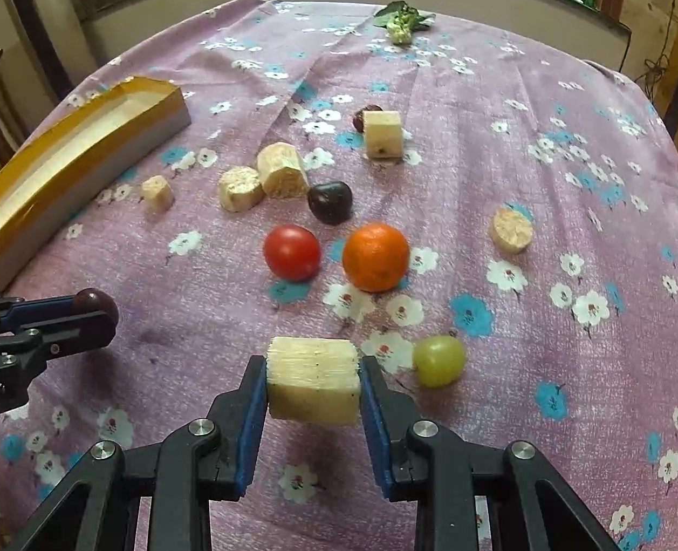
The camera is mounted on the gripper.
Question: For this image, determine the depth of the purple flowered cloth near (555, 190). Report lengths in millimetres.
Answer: 223 millimetres

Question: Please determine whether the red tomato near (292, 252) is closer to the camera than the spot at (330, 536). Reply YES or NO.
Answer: NO

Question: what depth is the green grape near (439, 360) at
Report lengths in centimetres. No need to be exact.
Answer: 14 centimetres

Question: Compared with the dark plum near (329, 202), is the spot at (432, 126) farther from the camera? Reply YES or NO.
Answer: YES

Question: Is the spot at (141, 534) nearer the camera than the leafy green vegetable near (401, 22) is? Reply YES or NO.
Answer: YES

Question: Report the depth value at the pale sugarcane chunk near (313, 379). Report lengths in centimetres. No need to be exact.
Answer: 11 centimetres

